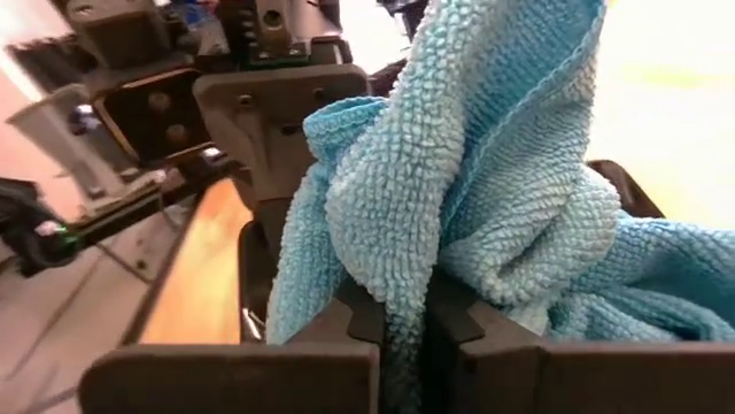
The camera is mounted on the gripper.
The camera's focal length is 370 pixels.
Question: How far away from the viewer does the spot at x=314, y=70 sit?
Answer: around 122 millimeters

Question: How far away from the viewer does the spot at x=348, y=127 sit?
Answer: around 96 millimeters

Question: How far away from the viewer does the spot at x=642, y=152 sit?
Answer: around 201 millimeters

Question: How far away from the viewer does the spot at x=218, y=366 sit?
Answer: around 34 millimeters

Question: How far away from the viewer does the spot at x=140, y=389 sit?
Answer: around 34 millimeters

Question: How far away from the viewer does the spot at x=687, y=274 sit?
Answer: around 105 millimeters

